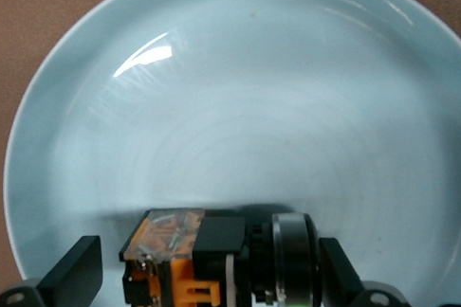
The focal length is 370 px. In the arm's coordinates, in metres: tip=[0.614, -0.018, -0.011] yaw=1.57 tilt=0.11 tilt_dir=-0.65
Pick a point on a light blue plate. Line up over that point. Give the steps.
Light blue plate: pixel (247, 79)
Spot straight below the gripper: (209, 257)
Offset right in the image ≈ 0.019 m
Offset up in the image ≈ 0.080 m
Image right, in the arm's axes = (cos(yaw), sin(yaw)) = (cos(1.57), sin(1.57)) = (0.001, 1.000)
Image up, in the arm's axes = (-sin(yaw), cos(yaw)) = (-1.000, 0.001)
Move = offset right × image right + offset up × image up = 0.019 × (0.001, 1.000) + 0.080 × (-1.000, 0.001) = (-0.080, 0.019) m
Target = tip + move = (0.614, -0.018) + (-0.080, 0.019) = (0.534, 0.001) m
Distance to move = √((-0.080)² + 0.019²) = 0.082 m
Lined up before the move (within 0.02 m)? 0.082 ≥ 0.02, so no
